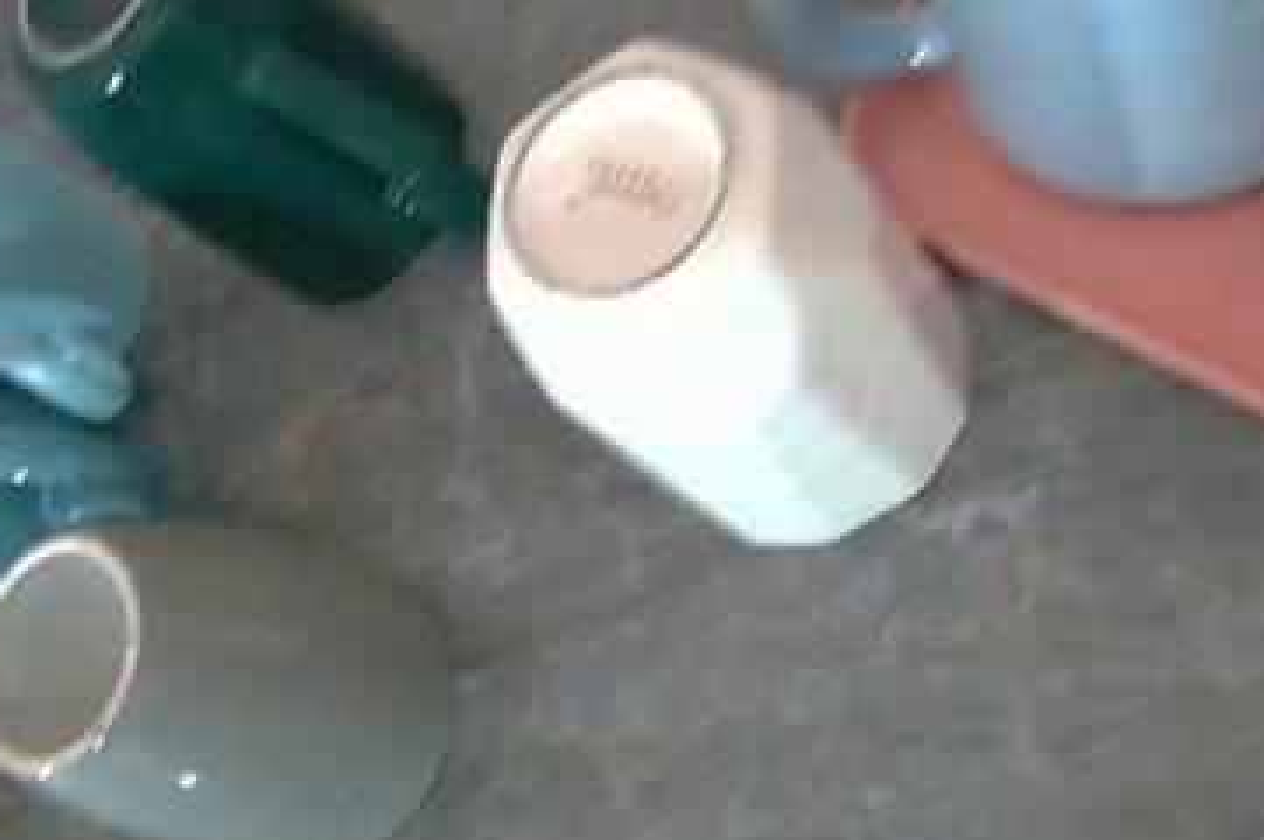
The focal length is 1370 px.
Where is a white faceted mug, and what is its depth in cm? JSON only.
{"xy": [730, 292], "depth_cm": 23.9}
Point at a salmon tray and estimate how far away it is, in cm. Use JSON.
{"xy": [1192, 309], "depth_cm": 30.1}
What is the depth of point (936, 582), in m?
0.32
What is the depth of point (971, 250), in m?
0.32
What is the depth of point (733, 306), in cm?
24.1
